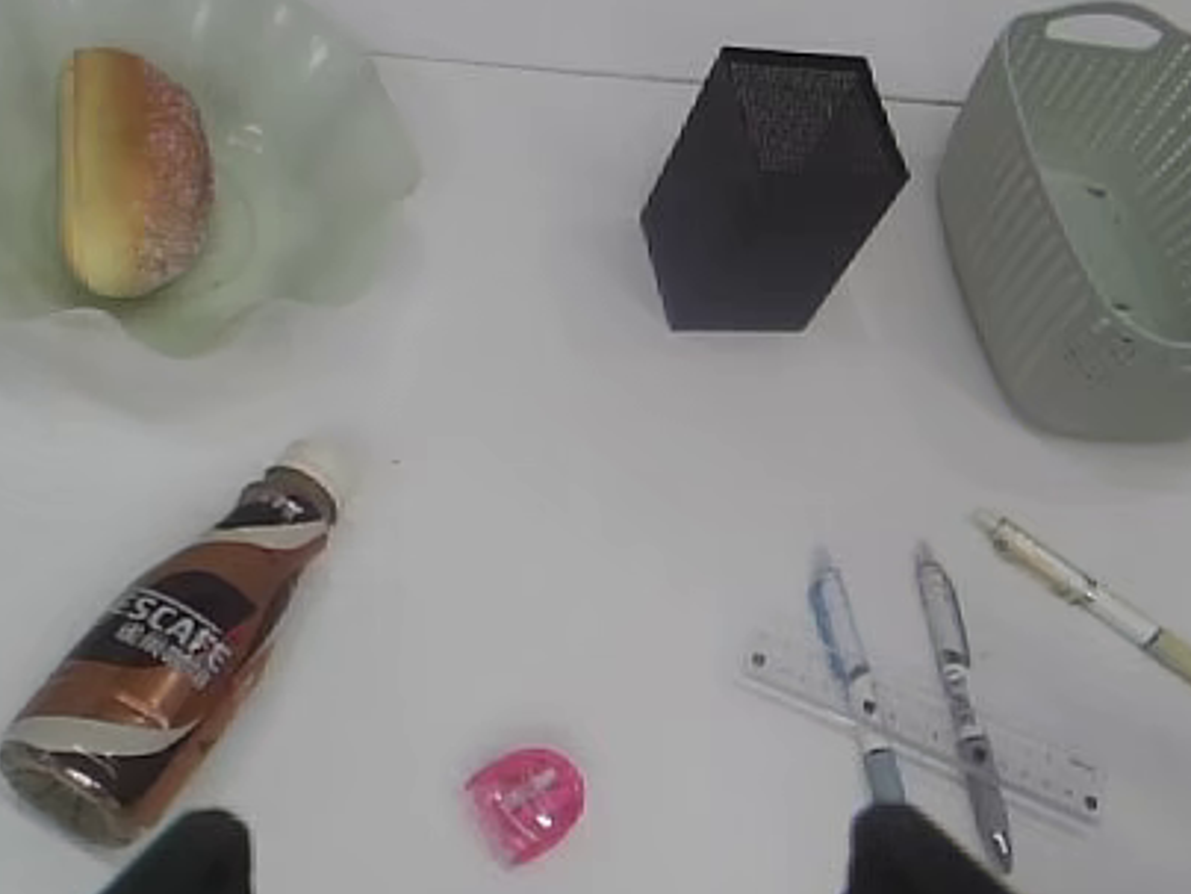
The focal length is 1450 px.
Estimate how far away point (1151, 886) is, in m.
0.600
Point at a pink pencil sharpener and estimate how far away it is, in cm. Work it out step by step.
Pixel: (523, 801)
Edge pixels: (480, 832), (576, 769)
Size in pixels = sqrt((576 - 480)^2 + (832 - 769)^2) = 115 px
Real size ≈ 4.2 cm
Depth = focal length * real size / size in pixels = 1450 * 4.2 / 115 = 53.0 cm
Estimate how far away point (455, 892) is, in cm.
52.4
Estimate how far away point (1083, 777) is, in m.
0.613
